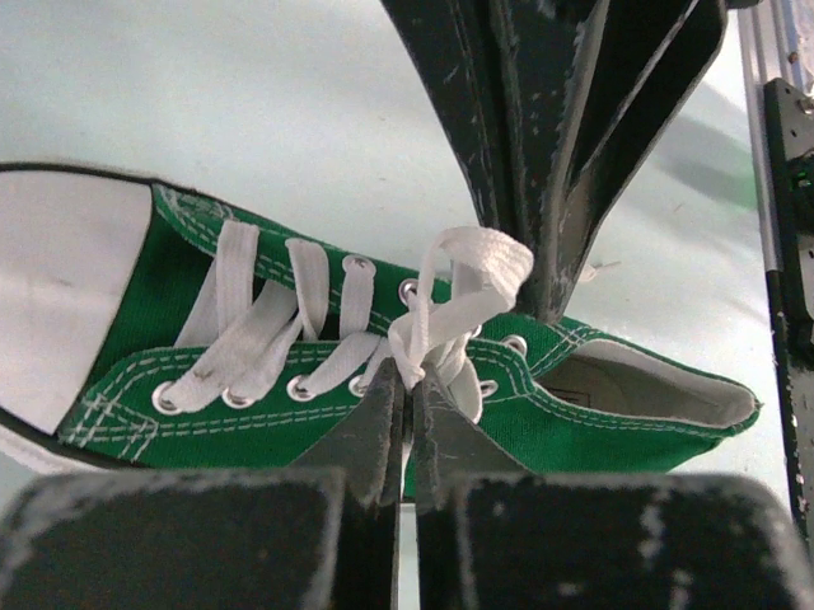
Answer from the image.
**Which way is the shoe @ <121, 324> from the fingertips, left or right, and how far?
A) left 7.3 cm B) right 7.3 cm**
A) left 7.3 cm

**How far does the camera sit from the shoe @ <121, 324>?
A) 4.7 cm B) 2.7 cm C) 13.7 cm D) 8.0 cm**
C) 13.7 cm

